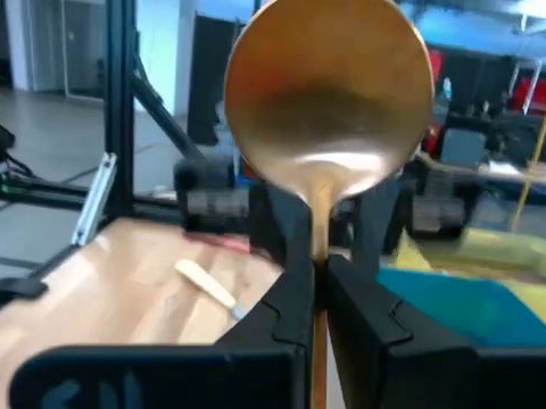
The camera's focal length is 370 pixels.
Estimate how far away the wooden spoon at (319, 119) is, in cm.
11.0
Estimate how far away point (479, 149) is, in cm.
206.2
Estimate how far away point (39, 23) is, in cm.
429.8
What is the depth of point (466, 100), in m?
4.49
